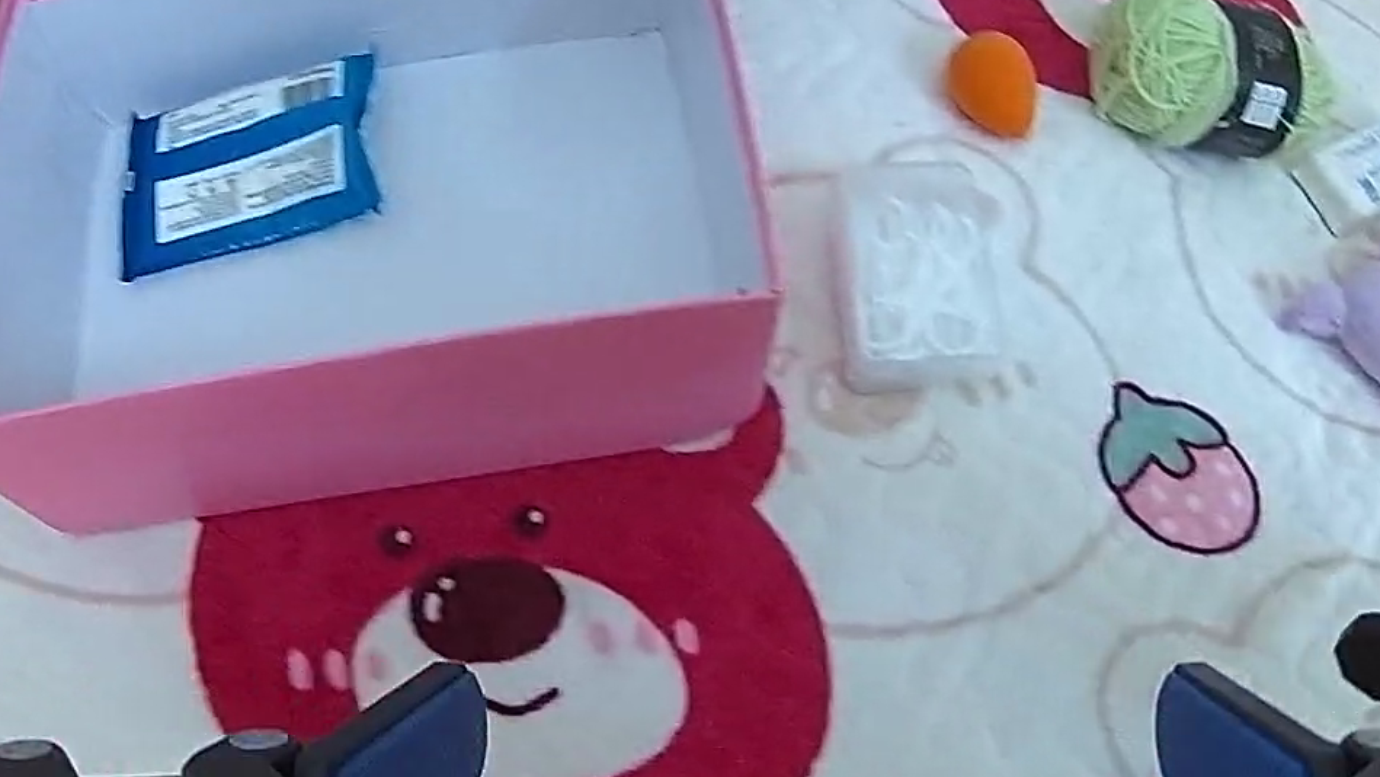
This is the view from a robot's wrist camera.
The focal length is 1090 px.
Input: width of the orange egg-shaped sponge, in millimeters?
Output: 41mm
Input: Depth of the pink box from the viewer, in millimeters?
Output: 421mm
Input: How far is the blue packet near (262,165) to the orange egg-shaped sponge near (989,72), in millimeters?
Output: 317mm
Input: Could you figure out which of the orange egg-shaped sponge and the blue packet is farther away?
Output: The orange egg-shaped sponge
